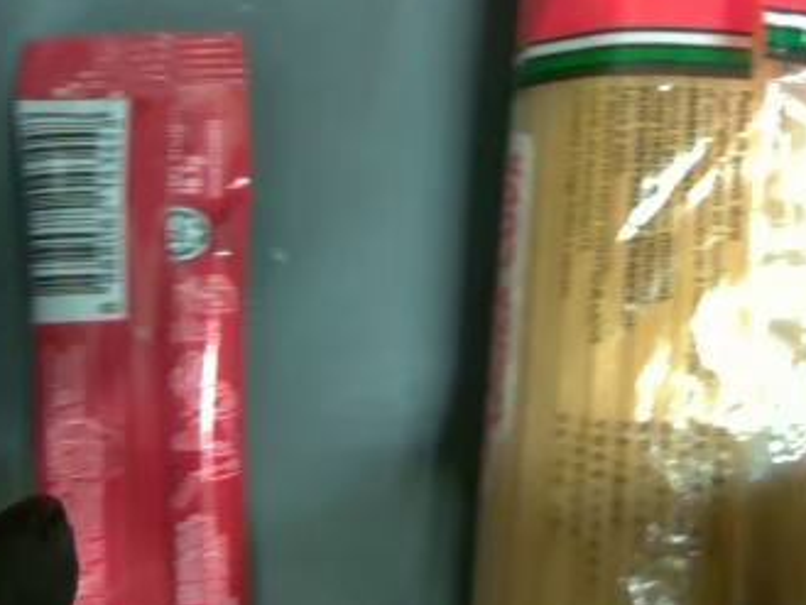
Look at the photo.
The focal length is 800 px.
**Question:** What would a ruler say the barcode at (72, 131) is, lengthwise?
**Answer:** 0.031 meters

